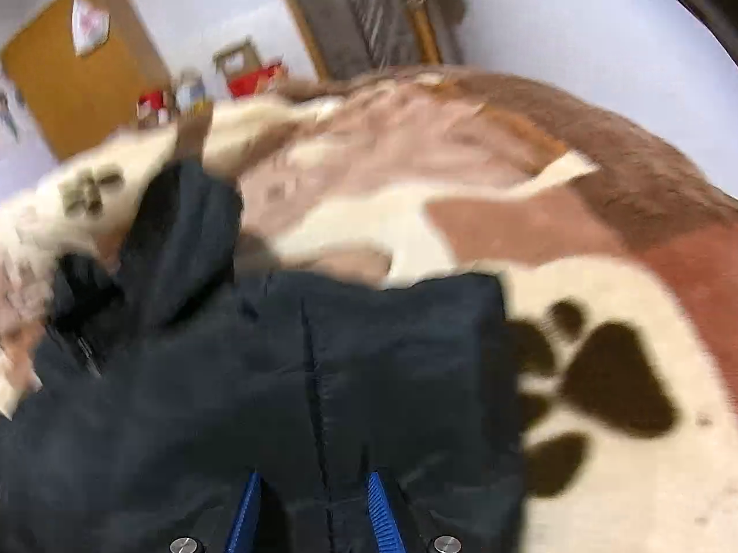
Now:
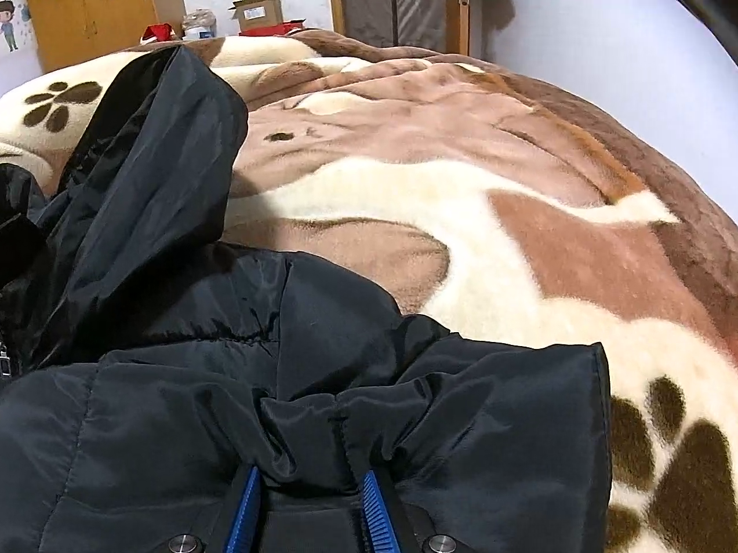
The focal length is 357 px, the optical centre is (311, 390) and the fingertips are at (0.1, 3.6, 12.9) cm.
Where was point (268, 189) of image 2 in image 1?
[272, 242]
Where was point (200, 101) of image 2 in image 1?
[208, 193]
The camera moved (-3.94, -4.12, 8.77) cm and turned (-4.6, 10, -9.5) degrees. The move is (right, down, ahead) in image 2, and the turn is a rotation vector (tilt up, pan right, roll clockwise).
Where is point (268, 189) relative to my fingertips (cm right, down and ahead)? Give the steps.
Match in image 1: (272, 242)
Lens distortion: too large to triangulate
Depth: about 24.1 cm
Right of the camera: about -3.3 cm
Down from the camera: about -15.3 cm
From the fingertips = (right, down, depth) - fingertips = (-3.3, -15.3, 24.1) - (0.1, 3.6, 12.9) = (-3.4, -18.9, 11.2) cm
Is that point where the fingertips would close? no
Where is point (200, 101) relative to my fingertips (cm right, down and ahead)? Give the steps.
Match in image 1: (208, 193)
Lens distortion: too large to triangulate
Depth: about 11.8 cm
Right of the camera: about -5.1 cm
Down from the camera: about -13.3 cm
From the fingertips = (right, down, depth) - fingertips = (-5.1, -13.3, 11.8) - (0.1, 3.6, 12.9) = (-5.2, -16.9, -1.1) cm
Is that point where the fingertips would close? no
